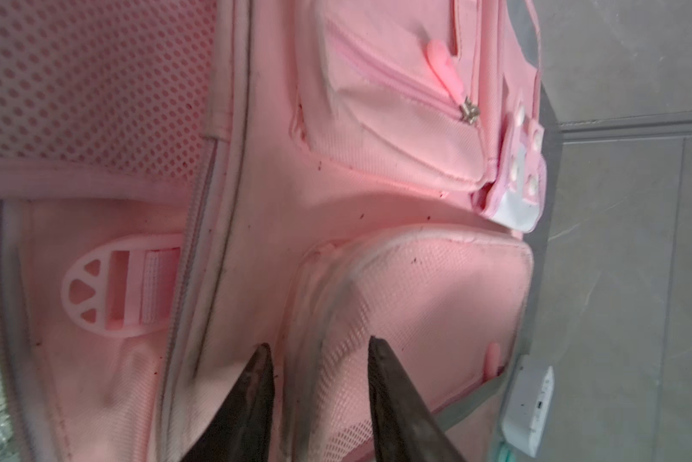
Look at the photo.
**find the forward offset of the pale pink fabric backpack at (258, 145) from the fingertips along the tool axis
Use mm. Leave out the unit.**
21

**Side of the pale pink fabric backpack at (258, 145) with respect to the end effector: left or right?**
left

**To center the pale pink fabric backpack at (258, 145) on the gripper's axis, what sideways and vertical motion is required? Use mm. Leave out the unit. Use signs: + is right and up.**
[-19, 64]

